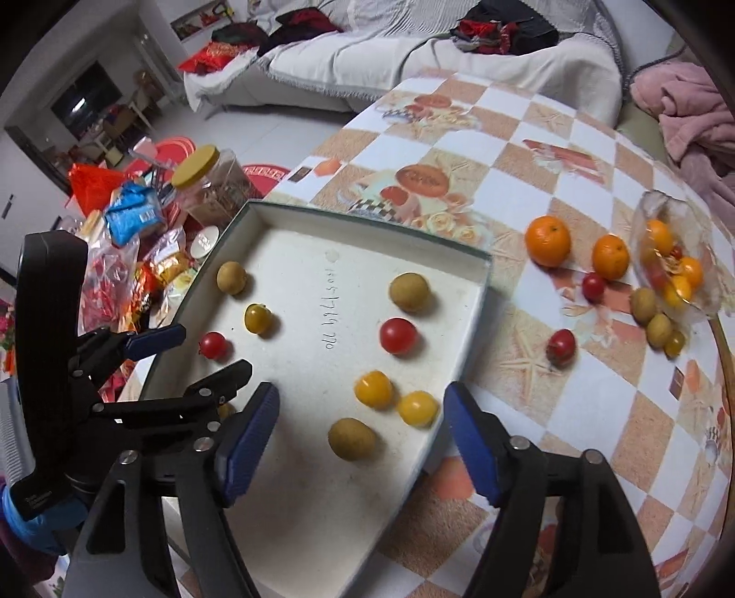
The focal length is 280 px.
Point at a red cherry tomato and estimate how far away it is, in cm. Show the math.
Location: (399, 335)
Edge pixels: (384, 322), (410, 349)
Apparent size = sqrt((410 - 384)^2 + (349 - 322)^2) = 37 px
Physical size ≈ 2.3 cm
Distance = focal length * physical size / apparent size = 280 * 2.3 / 37 = 17.4 cm
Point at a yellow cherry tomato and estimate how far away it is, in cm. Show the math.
Location: (373, 389)
Edge pixels: (359, 400), (390, 382)
Apparent size = sqrt((390 - 359)^2 + (400 - 382)^2) = 36 px
Physical size ≈ 2.1 cm
Distance = focal length * physical size / apparent size = 280 * 2.1 / 36 = 16.3 cm
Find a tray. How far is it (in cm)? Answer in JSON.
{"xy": [310, 520], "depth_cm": 15.0}
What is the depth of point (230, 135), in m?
1.523
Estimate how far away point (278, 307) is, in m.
0.215
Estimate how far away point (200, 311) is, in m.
0.218
